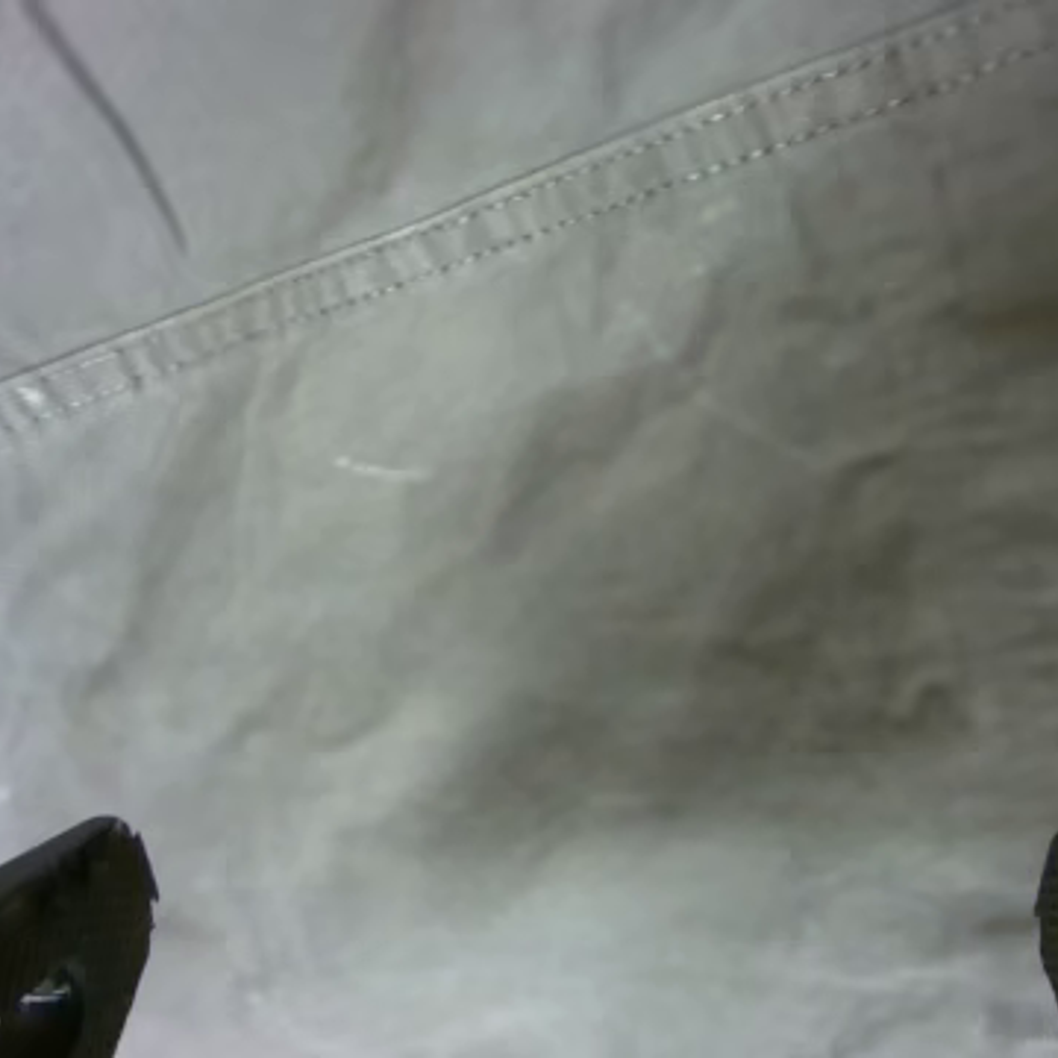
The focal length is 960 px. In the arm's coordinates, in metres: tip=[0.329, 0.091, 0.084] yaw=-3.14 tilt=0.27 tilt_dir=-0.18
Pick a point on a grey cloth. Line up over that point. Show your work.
Grey cloth: at (774, 518)
Spot straight below the gripper: (729, 532)
Error right in the image ≈ 0.008 m
Error up in the image ≈ 0.003 m
Image right, in the arm's axes = (cos(yaw), sin(yaw)) = (cos(-3.14), sin(-3.14)) = (-1.000, -0.002)
Image up, in the arm's axes = (-sin(yaw), cos(yaw)) = (0.002, -1.000)
Move = error right × image right + error up × image up = 0.008 × (-1.000, -0.002) + 0.003 × (0.002, -1.000) = (-0.008, -0.003) m
New position = tip + move = (0.329, 0.091) + (-0.008, -0.003) = (0.321, 0.088) m
Distance to move = √((-0.008)² + (-0.003)²) = 0.009 m
Lined up already (within 0.02 m)? 0.009 < 0.02, so yes
